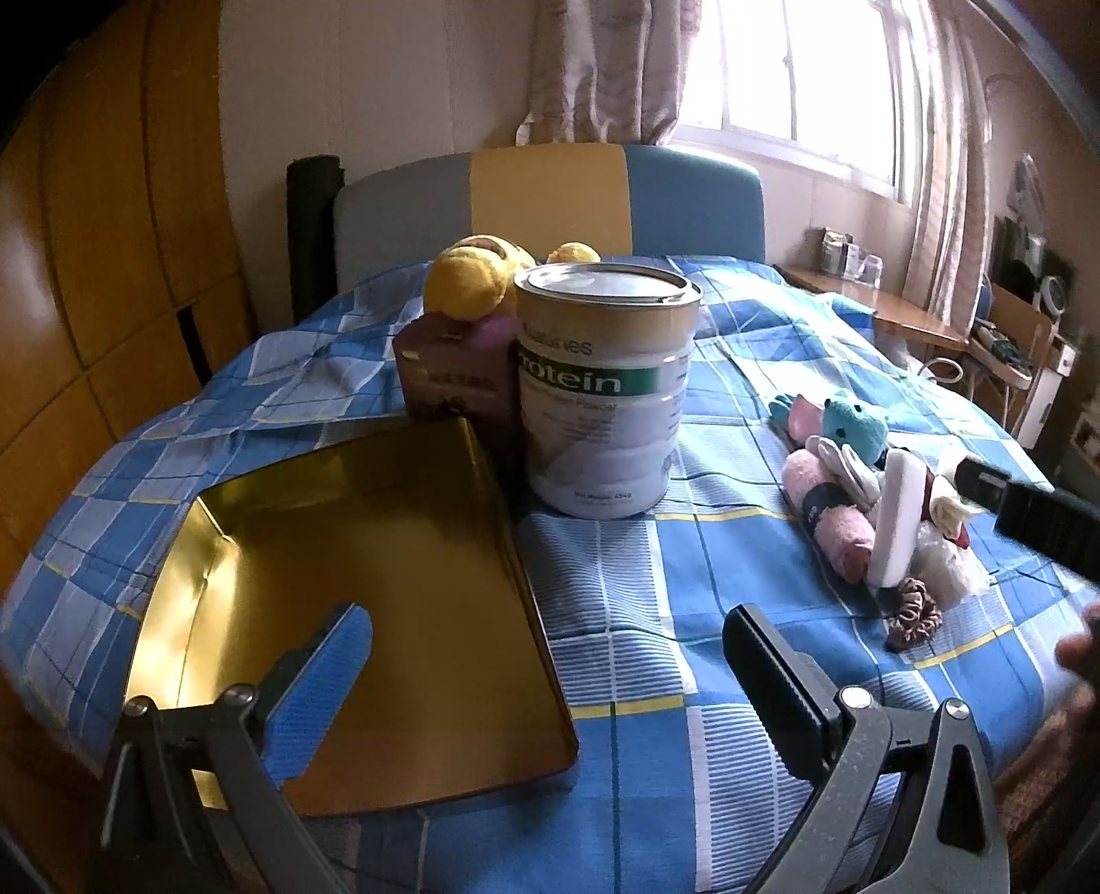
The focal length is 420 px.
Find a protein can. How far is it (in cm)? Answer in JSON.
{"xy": [605, 336], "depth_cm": 22.8}
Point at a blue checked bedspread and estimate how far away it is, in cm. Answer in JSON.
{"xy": [681, 799], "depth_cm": 15.2}
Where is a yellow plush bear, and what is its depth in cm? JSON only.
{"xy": [471, 280], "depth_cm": 27.8}
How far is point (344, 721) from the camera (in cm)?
19.6
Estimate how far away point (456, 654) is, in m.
0.230
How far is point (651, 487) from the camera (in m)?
0.310
